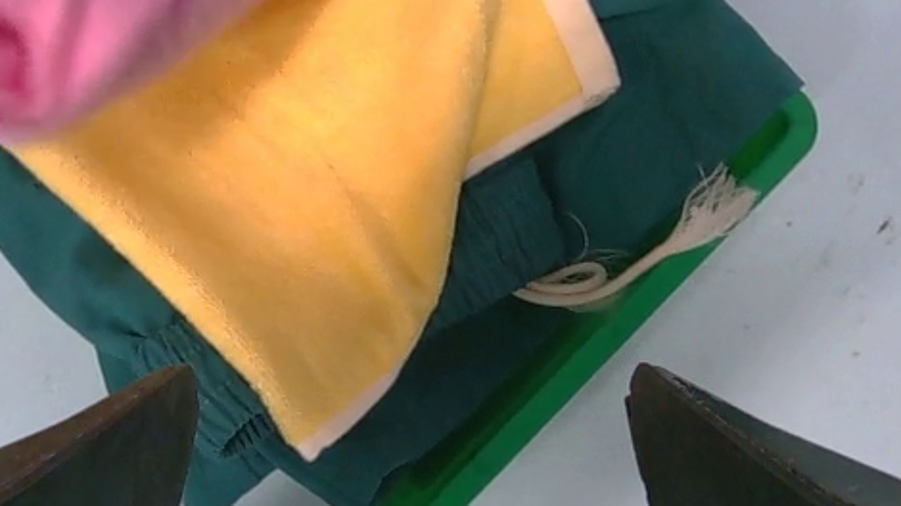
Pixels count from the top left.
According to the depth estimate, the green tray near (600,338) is 292 millimeters from the camera.
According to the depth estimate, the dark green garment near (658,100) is 304 millimeters from the camera.
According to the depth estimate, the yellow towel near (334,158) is 295 millimeters from the camera.
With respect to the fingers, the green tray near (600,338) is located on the right.
